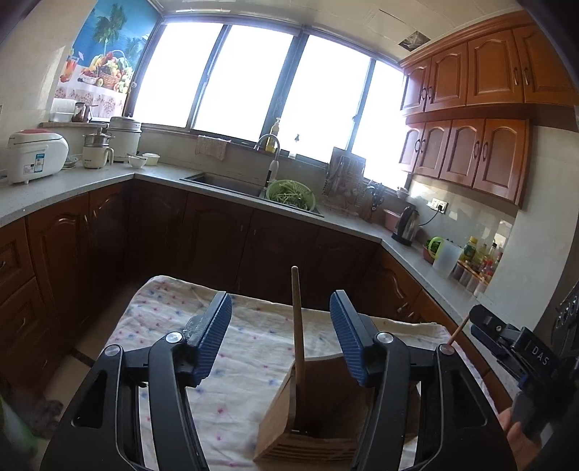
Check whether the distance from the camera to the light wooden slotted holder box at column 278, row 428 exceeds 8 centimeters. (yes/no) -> yes
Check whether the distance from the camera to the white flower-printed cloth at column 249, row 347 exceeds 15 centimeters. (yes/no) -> yes
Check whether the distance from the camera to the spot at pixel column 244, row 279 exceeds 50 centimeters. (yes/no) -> yes
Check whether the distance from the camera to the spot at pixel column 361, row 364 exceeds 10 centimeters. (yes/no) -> no
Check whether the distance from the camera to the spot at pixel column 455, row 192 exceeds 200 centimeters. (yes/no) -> no
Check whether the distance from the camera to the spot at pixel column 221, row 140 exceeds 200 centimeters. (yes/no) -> no
